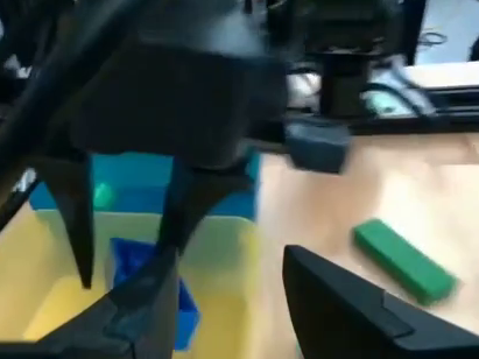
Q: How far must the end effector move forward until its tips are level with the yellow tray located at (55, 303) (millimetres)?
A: 164 millimetres.
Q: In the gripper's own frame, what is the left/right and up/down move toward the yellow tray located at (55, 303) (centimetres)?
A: 12.4 centimetres to the left / 12.8 centimetres down.
